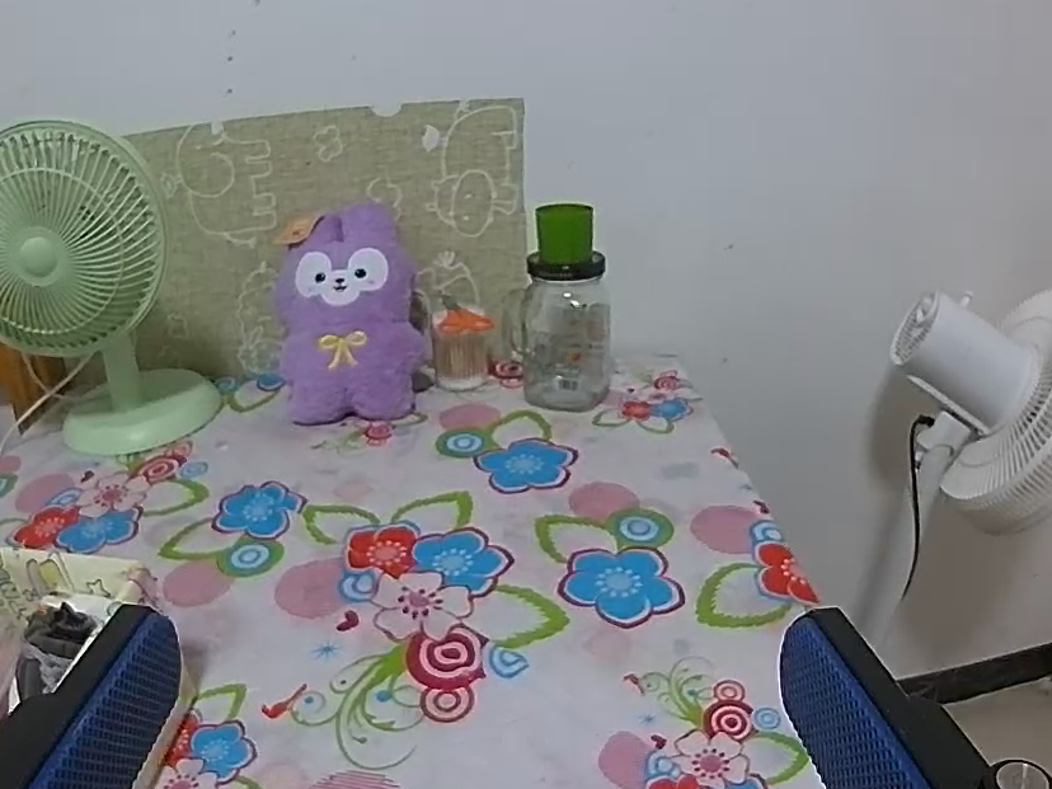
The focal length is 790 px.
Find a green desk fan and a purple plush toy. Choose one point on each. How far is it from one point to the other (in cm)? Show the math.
Green desk fan: at (50, 217), depth ≈ 56.7 cm
Purple plush toy: at (353, 350), depth ≈ 71.6 cm
Difference in the image plane ≈ 26.1 cm
Depth difference = 71.6 - 56.7 = 14.9 cm
Straight-line distance = √(difference in the image plane² + depth difference²) = √(26.1² + 14.9²) = 30.1 cm
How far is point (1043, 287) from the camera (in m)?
0.838
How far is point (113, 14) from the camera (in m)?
0.696
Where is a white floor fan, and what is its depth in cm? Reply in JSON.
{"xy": [1031, 390], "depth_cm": 67.1}
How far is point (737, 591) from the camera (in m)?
0.475
